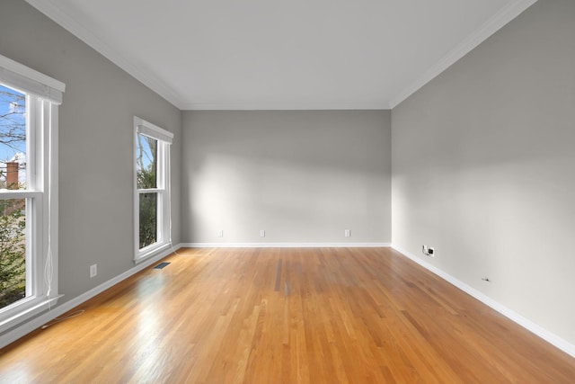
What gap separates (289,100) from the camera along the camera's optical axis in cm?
477

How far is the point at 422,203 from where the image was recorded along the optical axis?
3.91 meters

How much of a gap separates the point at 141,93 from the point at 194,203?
7.06 ft

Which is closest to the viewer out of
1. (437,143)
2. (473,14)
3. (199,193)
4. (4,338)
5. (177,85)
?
(4,338)

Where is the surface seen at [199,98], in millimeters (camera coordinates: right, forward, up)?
(-1614, 4707, 1722)

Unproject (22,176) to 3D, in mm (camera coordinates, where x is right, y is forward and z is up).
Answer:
(-2216, 2139, 128)

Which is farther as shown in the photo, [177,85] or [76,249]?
[177,85]

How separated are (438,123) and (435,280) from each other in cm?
208

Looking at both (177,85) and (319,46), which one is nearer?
(319,46)

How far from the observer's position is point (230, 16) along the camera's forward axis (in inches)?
95.7

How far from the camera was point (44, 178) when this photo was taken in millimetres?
2238

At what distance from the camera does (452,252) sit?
3.21 meters

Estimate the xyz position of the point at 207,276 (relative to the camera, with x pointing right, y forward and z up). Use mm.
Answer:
(-1076, 3455, -1143)

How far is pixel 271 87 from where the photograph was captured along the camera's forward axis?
415cm

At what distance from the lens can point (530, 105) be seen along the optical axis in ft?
7.14

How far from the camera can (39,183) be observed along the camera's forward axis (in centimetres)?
223

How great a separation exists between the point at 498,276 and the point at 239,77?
13.0 ft

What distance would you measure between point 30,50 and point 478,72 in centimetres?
423

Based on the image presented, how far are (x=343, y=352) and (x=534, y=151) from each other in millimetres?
2265

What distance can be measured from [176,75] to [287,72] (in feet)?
5.38

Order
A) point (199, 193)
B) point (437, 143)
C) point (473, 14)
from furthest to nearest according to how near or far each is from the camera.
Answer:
point (199, 193)
point (437, 143)
point (473, 14)

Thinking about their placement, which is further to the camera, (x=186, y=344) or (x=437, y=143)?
(x=437, y=143)

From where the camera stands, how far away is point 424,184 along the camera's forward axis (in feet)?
12.7
